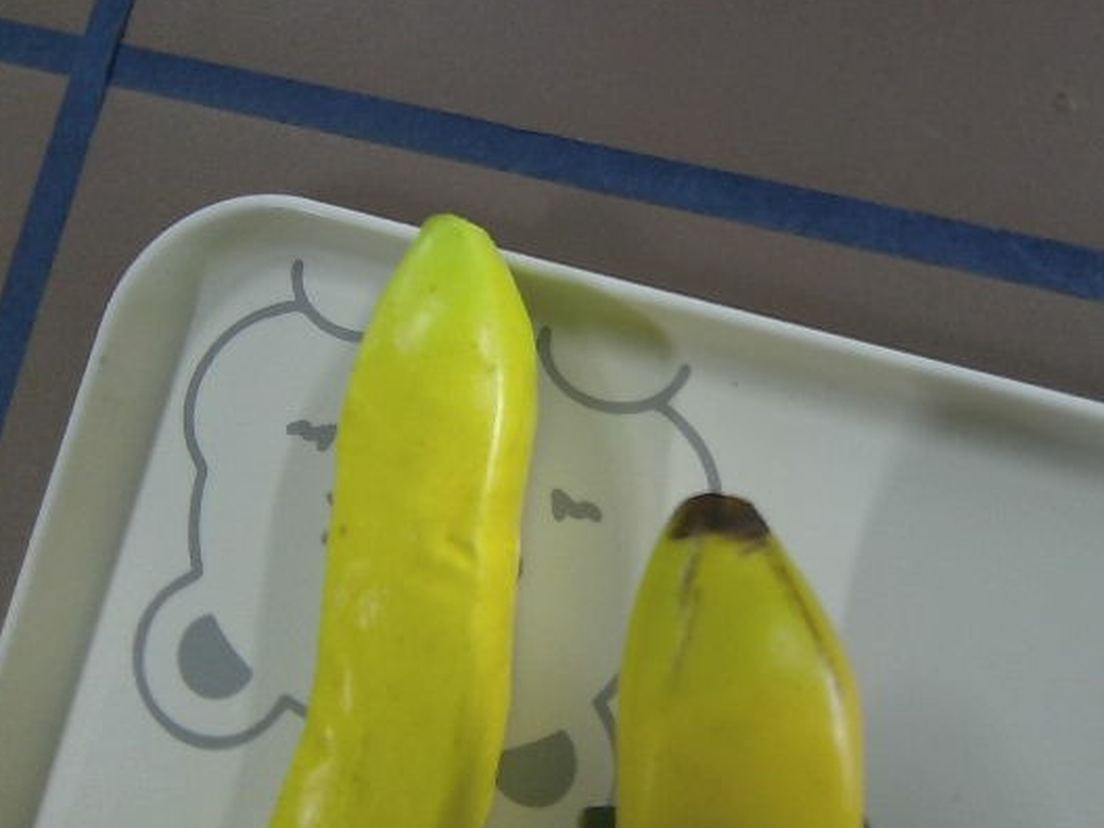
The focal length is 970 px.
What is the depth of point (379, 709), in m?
0.158
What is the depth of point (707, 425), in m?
0.190
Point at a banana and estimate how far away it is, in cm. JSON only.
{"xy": [396, 755], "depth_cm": 15.7}
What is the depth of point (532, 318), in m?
0.195
